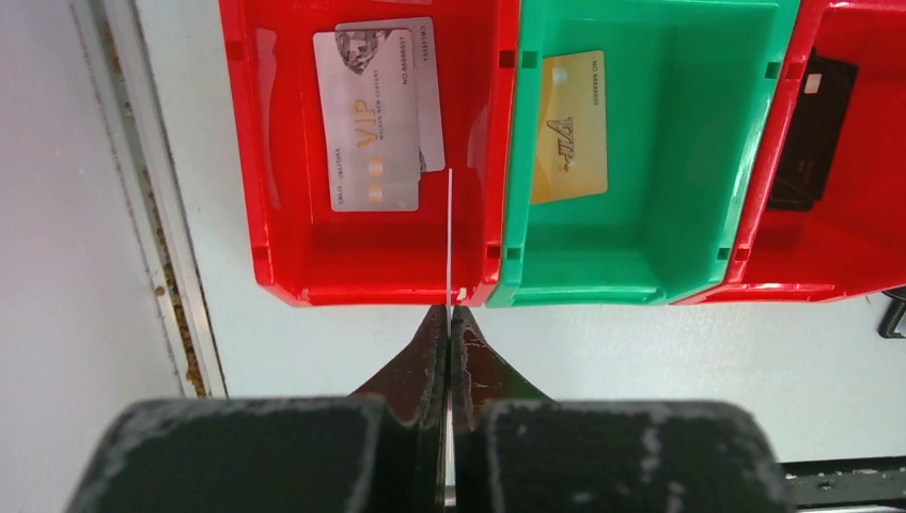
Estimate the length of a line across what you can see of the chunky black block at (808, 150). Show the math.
True size ≈ 9.4 cm
Endpoints: (791, 211), (835, 60)
Size in pixels = √((835 - 791)² + (211 - 60)²) = 157 px
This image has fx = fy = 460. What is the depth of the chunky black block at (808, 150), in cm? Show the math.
Distance = focal length × true size / size in pixels = 460 × 9.4 / 157 = 27.5 cm
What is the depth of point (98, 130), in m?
0.273
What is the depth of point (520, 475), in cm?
3.0
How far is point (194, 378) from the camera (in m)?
0.349
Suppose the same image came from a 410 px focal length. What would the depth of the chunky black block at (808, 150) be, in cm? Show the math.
Distance = focal length × true size / size in pixels = 410 × 9.4 / 157 = 24.5 cm
